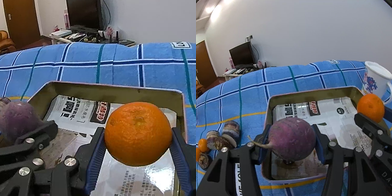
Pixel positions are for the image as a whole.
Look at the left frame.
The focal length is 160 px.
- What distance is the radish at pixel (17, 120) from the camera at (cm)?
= 13.4
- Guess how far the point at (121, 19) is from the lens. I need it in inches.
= 59.6
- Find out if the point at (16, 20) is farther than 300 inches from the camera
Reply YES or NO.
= NO.
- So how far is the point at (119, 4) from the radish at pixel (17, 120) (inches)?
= 64.5
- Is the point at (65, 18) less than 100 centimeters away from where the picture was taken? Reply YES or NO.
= NO.
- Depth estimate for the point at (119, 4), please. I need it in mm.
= 1429
